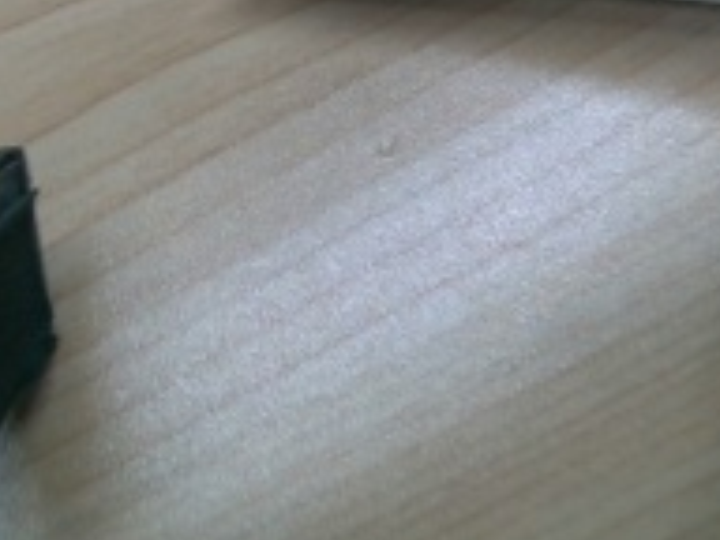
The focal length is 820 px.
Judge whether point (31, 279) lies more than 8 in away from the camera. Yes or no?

No.

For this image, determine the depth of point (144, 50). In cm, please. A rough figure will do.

Around 11 cm.

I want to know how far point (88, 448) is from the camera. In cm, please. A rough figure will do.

Looks like 10 cm.

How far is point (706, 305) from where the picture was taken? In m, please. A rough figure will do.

It's 0.10 m away.

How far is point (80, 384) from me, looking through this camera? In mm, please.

Depth: 99 mm.

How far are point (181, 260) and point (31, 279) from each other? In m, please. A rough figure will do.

Somewhere around 0.02 m.

